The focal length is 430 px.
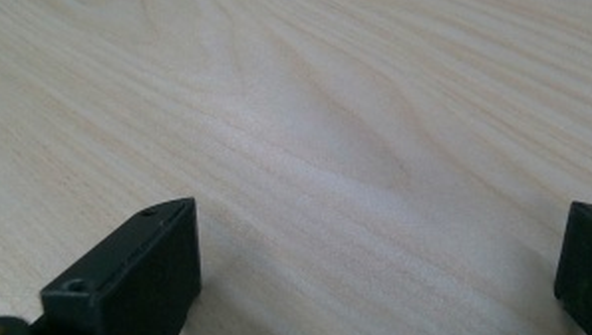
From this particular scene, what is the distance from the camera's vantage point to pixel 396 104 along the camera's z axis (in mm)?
128

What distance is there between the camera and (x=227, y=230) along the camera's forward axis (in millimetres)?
112

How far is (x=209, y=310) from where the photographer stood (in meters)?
0.10

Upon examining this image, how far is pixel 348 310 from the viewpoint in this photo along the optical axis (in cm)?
9.8

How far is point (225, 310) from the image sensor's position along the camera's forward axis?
10.1 cm

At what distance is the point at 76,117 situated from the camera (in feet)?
0.44

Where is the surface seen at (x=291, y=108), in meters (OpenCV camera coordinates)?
(-0.001, -0.018, 0.130)

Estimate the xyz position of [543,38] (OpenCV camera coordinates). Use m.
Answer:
(0.081, -0.043, 0.137)

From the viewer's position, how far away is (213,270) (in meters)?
0.11

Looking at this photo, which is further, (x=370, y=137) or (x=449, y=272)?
(x=370, y=137)

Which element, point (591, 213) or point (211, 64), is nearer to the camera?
point (591, 213)

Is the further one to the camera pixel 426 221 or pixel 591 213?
pixel 426 221

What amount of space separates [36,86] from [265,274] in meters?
0.10

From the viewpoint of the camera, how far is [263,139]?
125 mm

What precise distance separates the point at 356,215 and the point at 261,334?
3.7 centimetres

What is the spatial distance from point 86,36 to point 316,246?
0.11 m

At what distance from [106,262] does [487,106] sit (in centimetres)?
10.9

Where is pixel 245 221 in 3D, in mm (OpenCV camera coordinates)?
(-13, 14, 113)

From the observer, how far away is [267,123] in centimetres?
12.8

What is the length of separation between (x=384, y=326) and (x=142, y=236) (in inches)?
2.26

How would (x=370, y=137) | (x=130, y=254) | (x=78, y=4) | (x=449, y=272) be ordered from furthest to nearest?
(x=78, y=4) → (x=370, y=137) → (x=449, y=272) → (x=130, y=254)

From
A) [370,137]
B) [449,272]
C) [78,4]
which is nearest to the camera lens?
[449,272]

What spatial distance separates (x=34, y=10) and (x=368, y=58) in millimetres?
118
